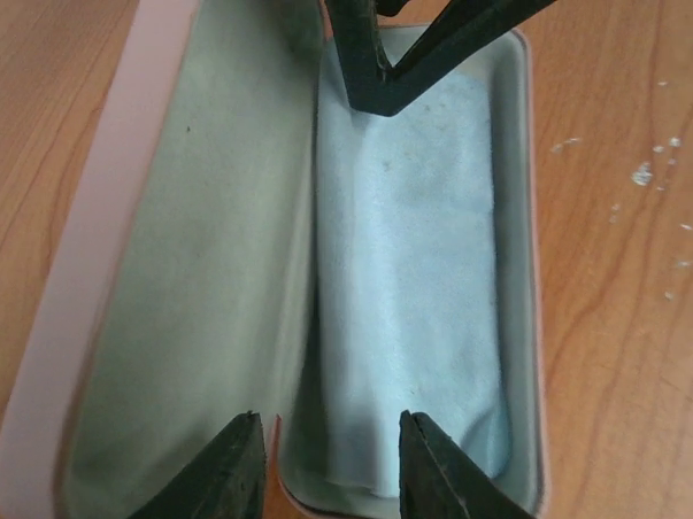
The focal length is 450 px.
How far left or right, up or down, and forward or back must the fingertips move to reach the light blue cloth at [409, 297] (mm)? Right 24 mm, up 8 mm and forward 50 mm
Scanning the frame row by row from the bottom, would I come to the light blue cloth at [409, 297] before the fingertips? No
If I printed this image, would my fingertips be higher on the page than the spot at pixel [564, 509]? Yes
